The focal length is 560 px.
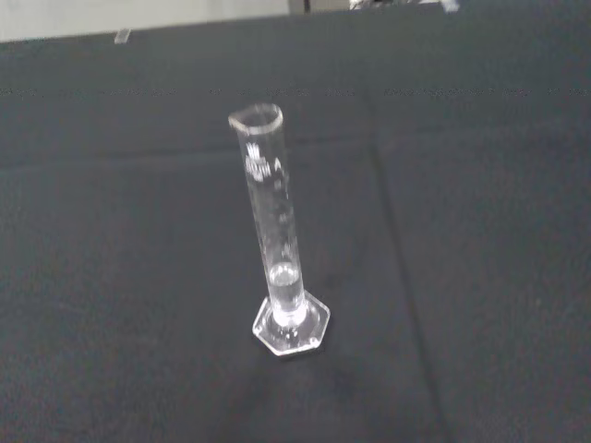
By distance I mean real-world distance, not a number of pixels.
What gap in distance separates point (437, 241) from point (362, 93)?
0.859ft

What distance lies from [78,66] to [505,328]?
2.198ft

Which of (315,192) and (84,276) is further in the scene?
(315,192)

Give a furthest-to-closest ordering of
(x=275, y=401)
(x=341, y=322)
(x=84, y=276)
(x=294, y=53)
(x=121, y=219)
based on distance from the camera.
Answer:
(x=294, y=53), (x=121, y=219), (x=84, y=276), (x=341, y=322), (x=275, y=401)

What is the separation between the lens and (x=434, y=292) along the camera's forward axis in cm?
46.3

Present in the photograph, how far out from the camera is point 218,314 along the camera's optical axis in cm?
46.5

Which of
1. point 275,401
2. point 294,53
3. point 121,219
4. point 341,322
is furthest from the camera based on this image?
point 294,53

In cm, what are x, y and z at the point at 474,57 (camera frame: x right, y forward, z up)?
(22.7, 73.4, 21.3)

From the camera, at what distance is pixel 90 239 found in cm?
54.4

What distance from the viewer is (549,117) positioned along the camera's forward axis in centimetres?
62.5

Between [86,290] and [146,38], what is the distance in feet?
1.63

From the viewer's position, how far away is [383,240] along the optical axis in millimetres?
510

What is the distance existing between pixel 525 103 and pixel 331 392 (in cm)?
42.6

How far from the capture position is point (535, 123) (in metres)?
0.62

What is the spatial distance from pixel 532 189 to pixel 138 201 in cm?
38.9

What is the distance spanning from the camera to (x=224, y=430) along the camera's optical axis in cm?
39.2

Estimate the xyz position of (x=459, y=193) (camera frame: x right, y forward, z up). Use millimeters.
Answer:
(156, 548, 28)

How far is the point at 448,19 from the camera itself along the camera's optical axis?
81.9 centimetres

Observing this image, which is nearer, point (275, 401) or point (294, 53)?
point (275, 401)

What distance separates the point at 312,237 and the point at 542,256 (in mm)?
198

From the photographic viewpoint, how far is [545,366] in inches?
16.02

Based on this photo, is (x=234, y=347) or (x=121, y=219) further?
(x=121, y=219)

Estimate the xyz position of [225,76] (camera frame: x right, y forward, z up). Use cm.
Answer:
(-9.6, 75.4, 19.6)
